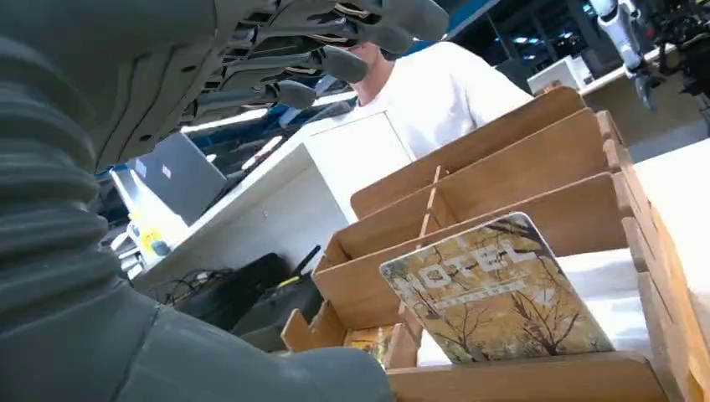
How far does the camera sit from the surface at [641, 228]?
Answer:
12.8 centimeters
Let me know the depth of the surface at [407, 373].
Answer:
14.4 centimeters
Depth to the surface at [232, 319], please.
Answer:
75.5 centimeters
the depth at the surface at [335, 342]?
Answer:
26.0 centimeters
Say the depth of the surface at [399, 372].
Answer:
14.8 centimeters
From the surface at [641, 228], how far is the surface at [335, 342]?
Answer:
20.0 centimeters
